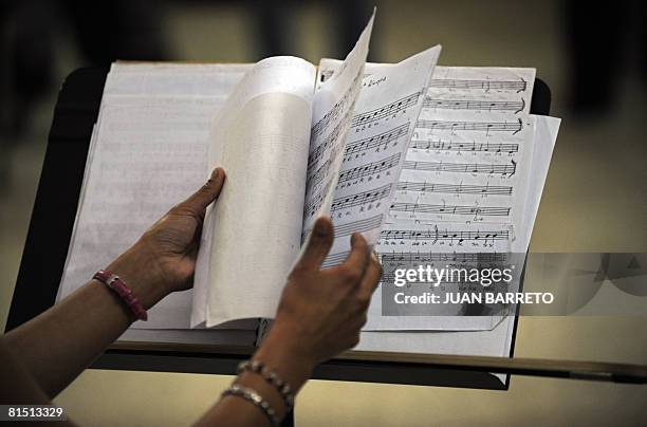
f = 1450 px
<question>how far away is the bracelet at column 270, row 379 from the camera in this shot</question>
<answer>1.15 m</answer>
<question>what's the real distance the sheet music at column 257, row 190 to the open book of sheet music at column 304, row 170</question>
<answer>0.05 m</answer>
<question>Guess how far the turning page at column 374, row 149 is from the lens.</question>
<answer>1.38 m</answer>
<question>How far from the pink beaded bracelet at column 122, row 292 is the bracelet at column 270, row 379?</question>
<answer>0.26 m</answer>
